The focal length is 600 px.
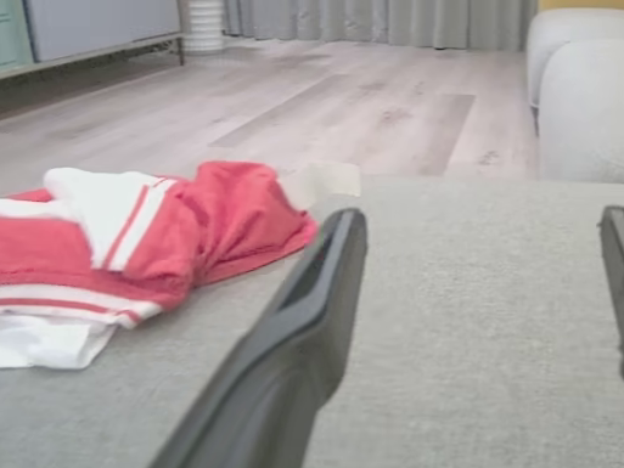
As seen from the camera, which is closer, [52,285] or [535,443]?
[535,443]

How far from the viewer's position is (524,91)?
244.9 cm

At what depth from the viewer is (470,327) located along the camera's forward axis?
0.300 metres

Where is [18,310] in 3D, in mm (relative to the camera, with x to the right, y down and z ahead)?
(-144, 38, 353)

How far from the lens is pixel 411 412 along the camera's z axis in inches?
10.19

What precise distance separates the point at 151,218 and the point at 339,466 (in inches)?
7.10

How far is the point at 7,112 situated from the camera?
2.374 metres

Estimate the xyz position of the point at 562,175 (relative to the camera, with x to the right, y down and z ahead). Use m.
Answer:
(0.350, -0.080, 0.788)

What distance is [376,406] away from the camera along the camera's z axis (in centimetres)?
26.5

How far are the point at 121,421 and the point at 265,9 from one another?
4.020 m

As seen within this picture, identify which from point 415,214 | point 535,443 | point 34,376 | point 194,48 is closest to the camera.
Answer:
point 535,443

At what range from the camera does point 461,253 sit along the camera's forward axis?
367mm

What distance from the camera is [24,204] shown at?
39.8 centimetres

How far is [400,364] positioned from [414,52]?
345.3 cm

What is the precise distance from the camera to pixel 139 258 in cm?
34.1

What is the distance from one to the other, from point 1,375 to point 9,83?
109.31 inches

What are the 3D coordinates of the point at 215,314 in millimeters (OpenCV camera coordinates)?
(-48, 42, 345)

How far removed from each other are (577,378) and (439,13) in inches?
145.08

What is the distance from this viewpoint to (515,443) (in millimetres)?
234

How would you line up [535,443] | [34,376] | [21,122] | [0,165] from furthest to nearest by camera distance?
[21,122] → [0,165] → [34,376] → [535,443]

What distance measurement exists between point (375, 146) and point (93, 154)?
78.2 cm

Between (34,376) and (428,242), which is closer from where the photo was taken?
(34,376)

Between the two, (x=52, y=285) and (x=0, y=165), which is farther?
(x=0, y=165)
